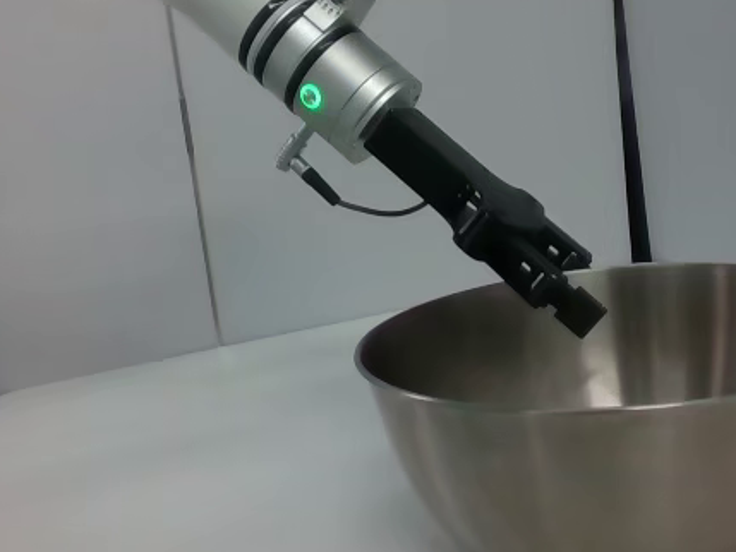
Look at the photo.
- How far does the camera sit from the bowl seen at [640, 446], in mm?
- 371 millimeters
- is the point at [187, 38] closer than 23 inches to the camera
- No
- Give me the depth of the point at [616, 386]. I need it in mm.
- 557 millimeters
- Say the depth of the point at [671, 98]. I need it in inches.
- 36.8 inches
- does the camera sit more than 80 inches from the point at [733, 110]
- No
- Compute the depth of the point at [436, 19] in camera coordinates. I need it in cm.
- 89.1 centimeters
